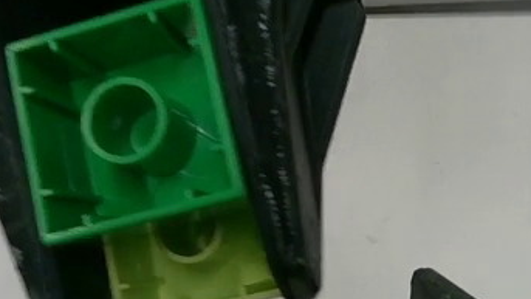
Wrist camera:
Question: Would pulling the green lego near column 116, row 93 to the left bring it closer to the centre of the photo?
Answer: No

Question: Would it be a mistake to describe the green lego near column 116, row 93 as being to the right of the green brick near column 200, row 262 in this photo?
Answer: Yes

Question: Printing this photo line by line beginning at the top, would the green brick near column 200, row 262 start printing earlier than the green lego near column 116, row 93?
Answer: No

